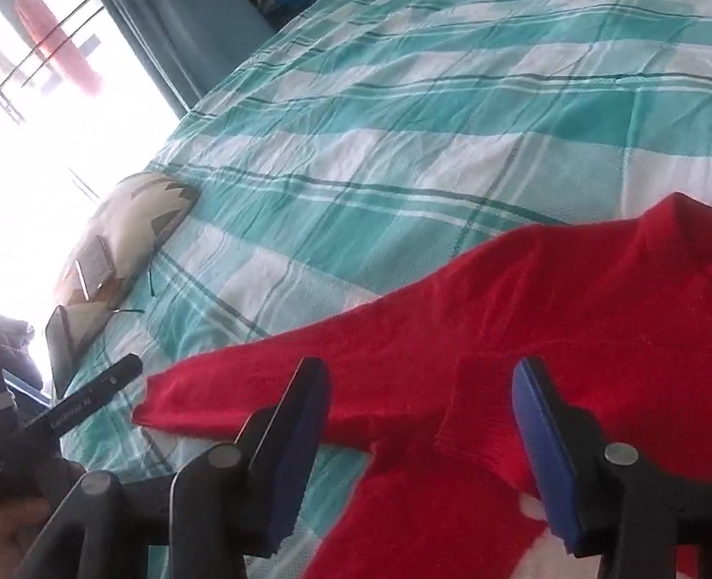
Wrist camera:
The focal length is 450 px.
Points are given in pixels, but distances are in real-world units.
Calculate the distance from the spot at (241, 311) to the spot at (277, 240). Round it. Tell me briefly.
Close to 9 cm.
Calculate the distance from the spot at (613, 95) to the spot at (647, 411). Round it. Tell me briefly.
Close to 27 cm.
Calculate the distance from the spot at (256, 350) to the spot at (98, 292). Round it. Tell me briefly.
Close to 45 cm.
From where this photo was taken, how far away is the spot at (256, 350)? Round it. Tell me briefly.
The depth is 41 cm.
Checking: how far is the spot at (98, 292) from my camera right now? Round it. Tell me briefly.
It's about 69 cm away.
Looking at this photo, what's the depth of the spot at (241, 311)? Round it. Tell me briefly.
It's roughly 45 cm from the lens.
